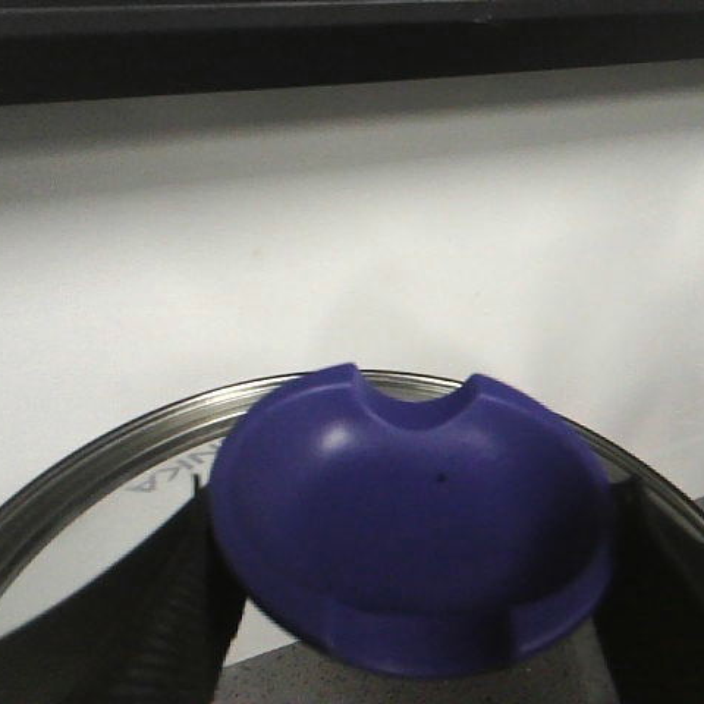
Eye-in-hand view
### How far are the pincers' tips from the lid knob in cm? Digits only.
0.5

